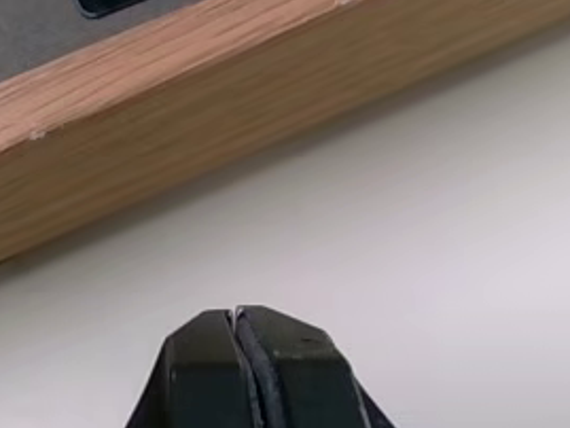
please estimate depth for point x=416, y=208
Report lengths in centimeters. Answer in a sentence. The distance from the camera to point x=416, y=208 is 13.4 cm.
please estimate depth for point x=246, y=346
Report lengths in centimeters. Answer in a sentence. The distance from the camera to point x=246, y=346 is 8.1 cm.
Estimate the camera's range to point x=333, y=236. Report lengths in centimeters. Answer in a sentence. The depth of point x=333, y=236 is 13.1 cm.
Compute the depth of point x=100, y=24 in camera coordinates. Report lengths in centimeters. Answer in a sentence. Point x=100, y=24 sits 12.0 cm from the camera.
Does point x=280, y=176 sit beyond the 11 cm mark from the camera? yes
